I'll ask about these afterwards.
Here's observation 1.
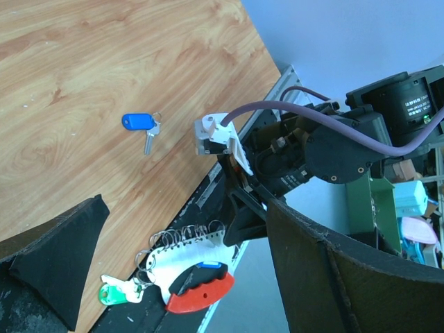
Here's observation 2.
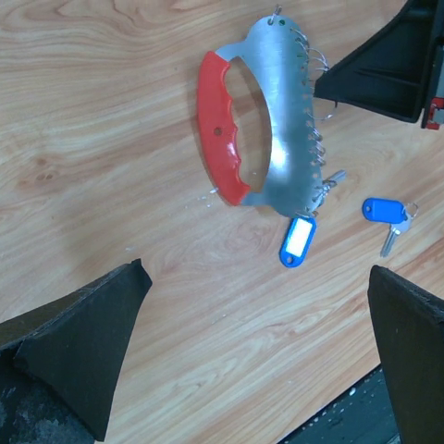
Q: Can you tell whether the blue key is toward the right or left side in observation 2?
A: right
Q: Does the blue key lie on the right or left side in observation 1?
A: left
